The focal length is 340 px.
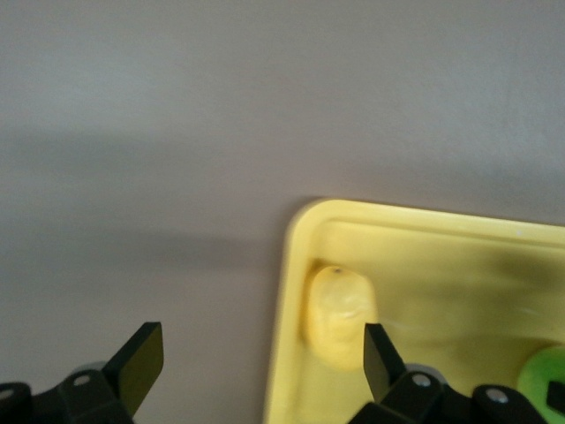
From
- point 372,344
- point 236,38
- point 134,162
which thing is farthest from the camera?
point 134,162

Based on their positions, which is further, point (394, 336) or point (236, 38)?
point (394, 336)

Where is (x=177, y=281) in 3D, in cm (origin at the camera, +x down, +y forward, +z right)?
(5.8, 30.3, -9.5)

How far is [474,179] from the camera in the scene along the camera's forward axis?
0.890 ft

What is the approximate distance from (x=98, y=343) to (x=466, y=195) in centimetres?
35.5

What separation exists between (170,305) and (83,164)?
14.3cm

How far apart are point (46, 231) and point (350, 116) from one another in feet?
0.925

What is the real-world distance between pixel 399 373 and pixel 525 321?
253mm

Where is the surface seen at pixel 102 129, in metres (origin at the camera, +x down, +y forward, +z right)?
(-0.071, 0.280, -0.150)

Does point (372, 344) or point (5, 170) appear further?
point (5, 170)

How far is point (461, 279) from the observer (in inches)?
11.33

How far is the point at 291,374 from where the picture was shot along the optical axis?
1.017 feet

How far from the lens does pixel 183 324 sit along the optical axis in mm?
312

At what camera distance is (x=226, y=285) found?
30.1cm

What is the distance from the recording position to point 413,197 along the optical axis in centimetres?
27.8

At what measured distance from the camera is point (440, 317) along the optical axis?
295 mm

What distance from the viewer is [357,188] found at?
27.7 cm

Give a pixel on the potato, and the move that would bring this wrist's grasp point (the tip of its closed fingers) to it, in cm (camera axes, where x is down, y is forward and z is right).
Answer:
(337, 315), offset (1.3, 9.2, 5.0)
